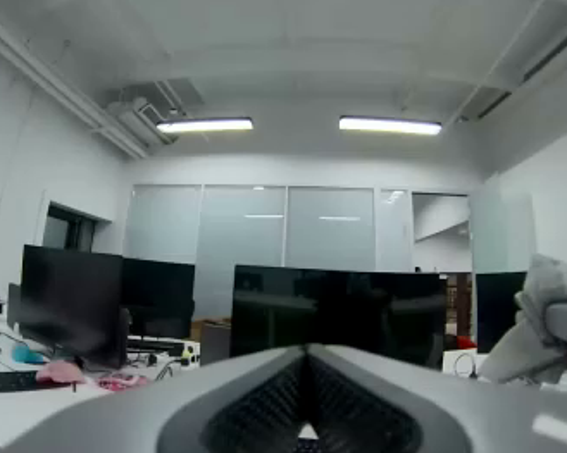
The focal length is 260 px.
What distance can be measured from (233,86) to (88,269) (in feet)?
10.62

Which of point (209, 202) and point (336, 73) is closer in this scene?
point (336, 73)

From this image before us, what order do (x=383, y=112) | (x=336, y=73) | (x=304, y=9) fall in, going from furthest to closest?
(x=383, y=112), (x=336, y=73), (x=304, y=9)

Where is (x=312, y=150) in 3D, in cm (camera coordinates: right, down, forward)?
(39.5, -103.4, 342.4)

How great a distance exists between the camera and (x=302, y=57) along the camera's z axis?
2.52m

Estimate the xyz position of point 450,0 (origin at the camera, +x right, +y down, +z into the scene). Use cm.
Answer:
(151.6, -208.1, 164.5)

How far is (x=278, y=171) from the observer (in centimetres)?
342.2

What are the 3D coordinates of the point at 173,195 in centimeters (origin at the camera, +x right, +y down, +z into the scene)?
(-155.9, -43.4, 350.9)

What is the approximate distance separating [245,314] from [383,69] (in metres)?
2.92

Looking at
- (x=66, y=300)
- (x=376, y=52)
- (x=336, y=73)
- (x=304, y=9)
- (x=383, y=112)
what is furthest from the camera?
(x=383, y=112)

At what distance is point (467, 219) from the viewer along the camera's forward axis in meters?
3.11

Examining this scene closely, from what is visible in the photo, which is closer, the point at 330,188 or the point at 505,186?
the point at 505,186

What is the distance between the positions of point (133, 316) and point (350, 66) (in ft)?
9.66

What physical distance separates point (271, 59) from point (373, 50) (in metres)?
1.14

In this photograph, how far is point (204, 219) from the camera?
3395mm

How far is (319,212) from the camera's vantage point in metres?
3.28

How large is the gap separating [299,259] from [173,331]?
7.088ft

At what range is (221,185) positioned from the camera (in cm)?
346.4

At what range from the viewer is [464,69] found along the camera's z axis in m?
2.36

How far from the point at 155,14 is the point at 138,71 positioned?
862 mm

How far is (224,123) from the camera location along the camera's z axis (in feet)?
9.01

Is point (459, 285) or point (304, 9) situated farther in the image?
point (459, 285)

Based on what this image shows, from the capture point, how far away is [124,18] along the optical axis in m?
1.97
